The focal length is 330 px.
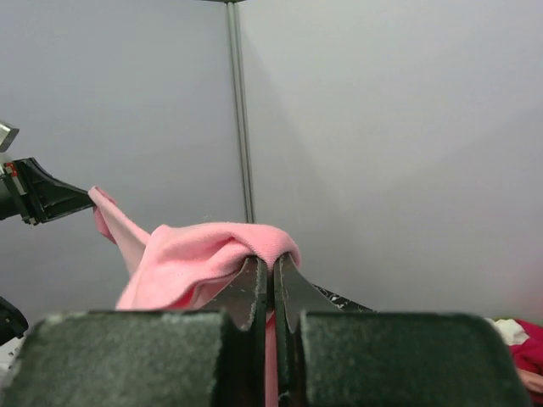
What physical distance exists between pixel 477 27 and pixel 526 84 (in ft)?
0.47

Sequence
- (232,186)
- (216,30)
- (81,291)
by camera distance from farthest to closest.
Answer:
(232,186) > (216,30) > (81,291)

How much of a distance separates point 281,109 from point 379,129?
1.062ft

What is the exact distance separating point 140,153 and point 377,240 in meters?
0.72

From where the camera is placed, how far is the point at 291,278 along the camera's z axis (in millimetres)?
101

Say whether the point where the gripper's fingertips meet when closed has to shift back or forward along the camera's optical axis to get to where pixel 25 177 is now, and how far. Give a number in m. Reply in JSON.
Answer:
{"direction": "forward", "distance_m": 0.332}

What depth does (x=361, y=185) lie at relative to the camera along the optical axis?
3.072ft

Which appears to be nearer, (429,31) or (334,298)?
(429,31)

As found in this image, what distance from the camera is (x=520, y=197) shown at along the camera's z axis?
2.271ft

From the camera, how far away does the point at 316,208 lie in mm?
1078

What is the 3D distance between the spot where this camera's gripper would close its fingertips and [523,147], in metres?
0.73

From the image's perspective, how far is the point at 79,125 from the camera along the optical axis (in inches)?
31.51

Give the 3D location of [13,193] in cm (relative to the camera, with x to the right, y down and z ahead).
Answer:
(-37.7, -1.9, 47.3)

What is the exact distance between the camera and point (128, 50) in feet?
2.77

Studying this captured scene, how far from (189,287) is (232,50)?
1.07 meters

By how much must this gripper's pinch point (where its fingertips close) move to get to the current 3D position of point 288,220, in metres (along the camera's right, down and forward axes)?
(0.048, 0.026, 1.034)

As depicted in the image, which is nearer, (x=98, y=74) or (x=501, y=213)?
(x=501, y=213)

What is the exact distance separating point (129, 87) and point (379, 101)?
0.65 metres

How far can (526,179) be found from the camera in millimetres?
674

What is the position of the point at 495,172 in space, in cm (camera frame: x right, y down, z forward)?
(47.3, -7.4, 70.6)

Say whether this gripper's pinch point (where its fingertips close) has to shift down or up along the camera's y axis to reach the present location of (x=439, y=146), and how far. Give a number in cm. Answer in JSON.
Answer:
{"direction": "up", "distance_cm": 16.0}

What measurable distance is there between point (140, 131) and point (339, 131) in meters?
0.55

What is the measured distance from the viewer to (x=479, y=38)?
0.65 metres

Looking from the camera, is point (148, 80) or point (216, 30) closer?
point (148, 80)

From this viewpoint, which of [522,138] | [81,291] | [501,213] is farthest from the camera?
[81,291]

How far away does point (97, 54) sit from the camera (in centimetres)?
79.7

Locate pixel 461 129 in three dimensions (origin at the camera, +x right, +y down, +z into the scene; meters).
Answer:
(0.407, -0.170, 0.721)
